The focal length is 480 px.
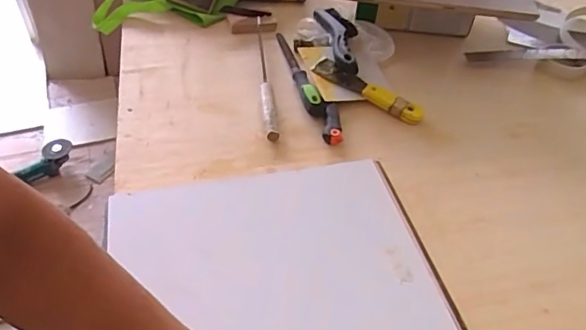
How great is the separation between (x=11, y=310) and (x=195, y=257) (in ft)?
0.851

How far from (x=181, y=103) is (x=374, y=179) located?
0.335 meters

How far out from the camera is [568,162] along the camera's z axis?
69.3 cm

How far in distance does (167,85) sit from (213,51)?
12.1 centimetres

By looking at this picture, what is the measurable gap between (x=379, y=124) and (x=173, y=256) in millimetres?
363

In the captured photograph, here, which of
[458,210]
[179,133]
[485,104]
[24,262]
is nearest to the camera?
[24,262]

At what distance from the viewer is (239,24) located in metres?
0.889

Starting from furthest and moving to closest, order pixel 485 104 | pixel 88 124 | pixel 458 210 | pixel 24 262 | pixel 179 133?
pixel 88 124
pixel 485 104
pixel 179 133
pixel 458 210
pixel 24 262

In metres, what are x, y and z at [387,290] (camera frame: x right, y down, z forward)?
(0.106, 0.141, 0.540)

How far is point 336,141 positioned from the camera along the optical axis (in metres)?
0.701

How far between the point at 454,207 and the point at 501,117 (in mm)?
226

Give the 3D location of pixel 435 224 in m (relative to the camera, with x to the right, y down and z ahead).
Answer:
(0.181, 0.076, 0.611)

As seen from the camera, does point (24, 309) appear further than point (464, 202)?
No

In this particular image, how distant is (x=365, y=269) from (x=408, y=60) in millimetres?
477

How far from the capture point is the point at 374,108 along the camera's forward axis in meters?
0.759

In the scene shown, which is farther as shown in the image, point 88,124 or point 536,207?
point 88,124

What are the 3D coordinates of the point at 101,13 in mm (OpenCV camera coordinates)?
(-366, -289, 911)

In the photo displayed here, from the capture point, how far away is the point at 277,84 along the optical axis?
78.2 cm

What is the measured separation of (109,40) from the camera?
1.820 metres

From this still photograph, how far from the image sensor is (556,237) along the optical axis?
2.029 feet

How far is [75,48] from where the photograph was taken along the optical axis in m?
1.951

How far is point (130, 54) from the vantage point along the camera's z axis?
0.834 m

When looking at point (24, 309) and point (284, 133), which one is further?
point (284, 133)
